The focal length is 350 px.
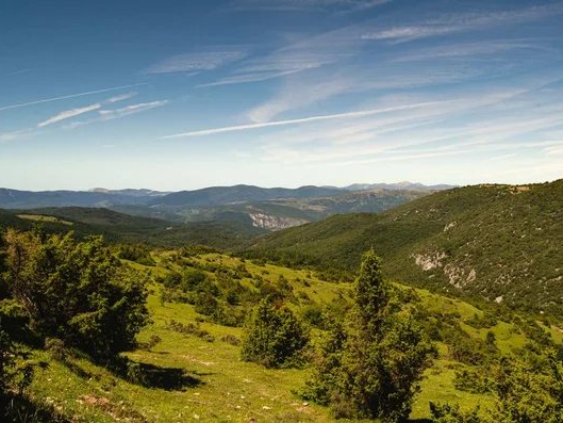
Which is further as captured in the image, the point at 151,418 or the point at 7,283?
the point at 7,283

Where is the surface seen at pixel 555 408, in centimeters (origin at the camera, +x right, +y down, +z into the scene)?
(1153, 831, 1459)

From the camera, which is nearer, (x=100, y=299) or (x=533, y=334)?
(x=100, y=299)

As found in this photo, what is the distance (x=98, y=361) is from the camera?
20224 mm

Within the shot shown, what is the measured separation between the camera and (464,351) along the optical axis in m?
50.2

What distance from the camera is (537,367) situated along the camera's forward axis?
27297 mm

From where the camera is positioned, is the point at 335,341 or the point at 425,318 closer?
the point at 335,341

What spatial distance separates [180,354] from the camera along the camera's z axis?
111 feet

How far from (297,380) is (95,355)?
658 inches

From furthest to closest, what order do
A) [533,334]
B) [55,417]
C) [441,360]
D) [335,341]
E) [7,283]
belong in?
[533,334], [441,360], [335,341], [7,283], [55,417]

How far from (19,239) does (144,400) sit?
37.1 ft

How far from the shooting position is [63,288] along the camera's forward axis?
19.5 metres

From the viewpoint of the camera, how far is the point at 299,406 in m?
23.2

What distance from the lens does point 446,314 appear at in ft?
247

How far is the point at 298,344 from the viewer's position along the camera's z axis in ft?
117

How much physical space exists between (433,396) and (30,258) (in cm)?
3199

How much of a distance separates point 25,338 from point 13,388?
21.5 feet

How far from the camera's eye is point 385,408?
65.8 ft

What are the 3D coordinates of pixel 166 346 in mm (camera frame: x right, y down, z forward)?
(-11552, 13660, 35699)

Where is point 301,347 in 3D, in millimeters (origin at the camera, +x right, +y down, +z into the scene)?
(2086, 13888, 35731)

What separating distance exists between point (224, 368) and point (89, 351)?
1319cm

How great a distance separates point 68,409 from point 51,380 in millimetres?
2948

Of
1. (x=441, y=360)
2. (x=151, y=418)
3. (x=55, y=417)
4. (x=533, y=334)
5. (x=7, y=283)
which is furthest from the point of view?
(x=533, y=334)
